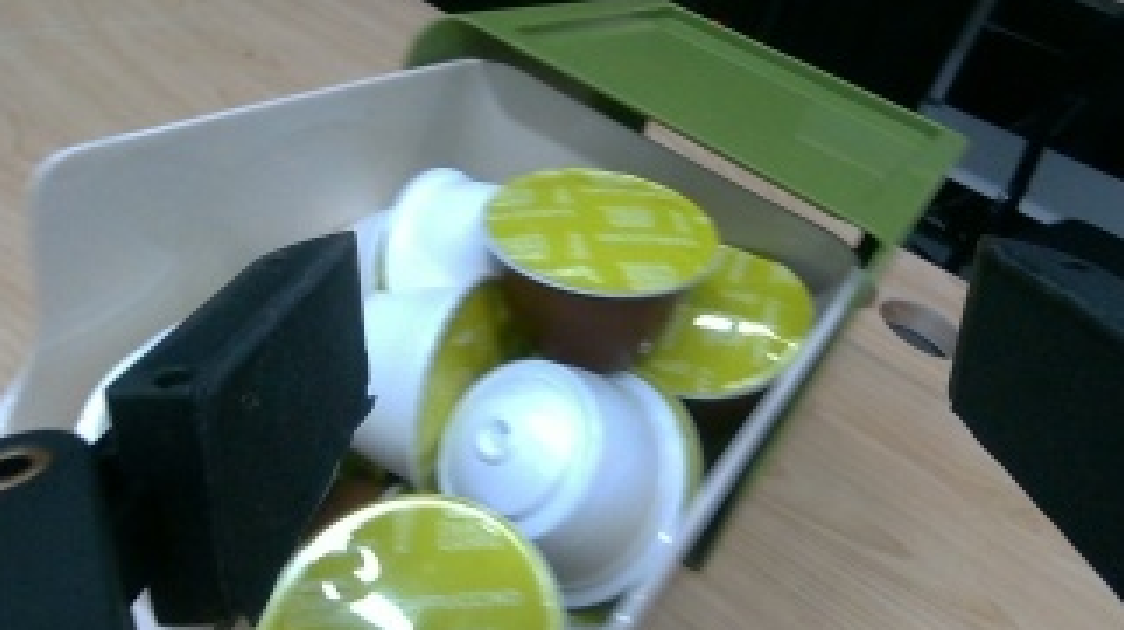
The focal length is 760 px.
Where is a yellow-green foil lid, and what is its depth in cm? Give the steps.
Position in the image: (597, 232)
Edges: (488, 217), (717, 249)
Span in the image = √((717 − 488)² + (249 − 217)²) = 231 px
Physical span ≈ 5.0 cm
Depth = focal length × physical span ÷ span in the image = 760 × 5.0 ÷ 231 = 16.5 cm
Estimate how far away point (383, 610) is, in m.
0.13
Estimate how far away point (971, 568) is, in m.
0.27
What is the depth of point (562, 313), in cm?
15.7
